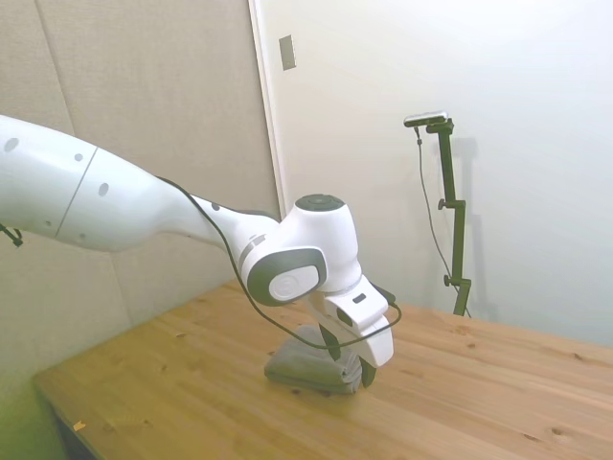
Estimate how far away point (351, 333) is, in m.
0.586
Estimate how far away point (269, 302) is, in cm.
50.2
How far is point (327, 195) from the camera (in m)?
0.533
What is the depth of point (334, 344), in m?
0.699
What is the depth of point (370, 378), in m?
0.636
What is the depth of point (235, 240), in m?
0.565
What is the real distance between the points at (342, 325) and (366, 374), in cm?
9.7
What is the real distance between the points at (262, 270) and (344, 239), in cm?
12.0
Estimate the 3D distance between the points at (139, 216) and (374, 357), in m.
0.373
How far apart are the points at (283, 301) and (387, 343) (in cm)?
17.2
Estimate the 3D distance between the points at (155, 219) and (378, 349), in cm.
35.0
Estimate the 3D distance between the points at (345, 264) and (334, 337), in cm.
21.9
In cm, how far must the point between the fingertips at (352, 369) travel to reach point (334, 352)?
4.5
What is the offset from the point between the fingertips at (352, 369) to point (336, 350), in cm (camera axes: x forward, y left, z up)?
2.1, 2.8, 2.8
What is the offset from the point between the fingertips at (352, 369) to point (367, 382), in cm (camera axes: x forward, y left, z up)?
-4.9, -1.8, -0.5
